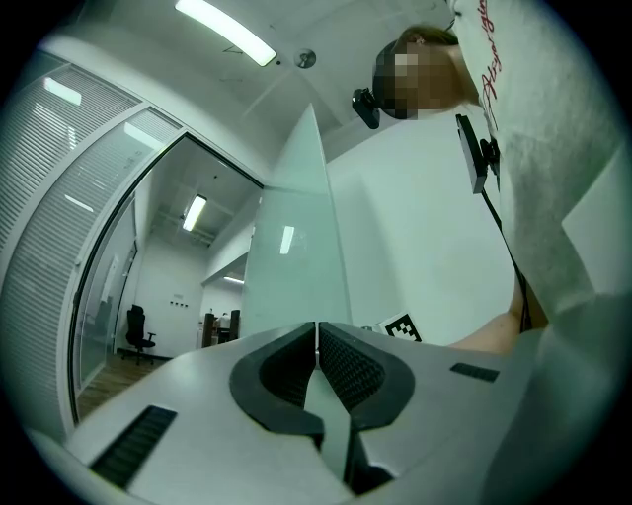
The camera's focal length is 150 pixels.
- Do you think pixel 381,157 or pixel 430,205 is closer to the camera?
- pixel 430,205
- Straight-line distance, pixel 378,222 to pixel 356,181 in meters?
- 0.413 metres
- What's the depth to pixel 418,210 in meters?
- 0.680 metres
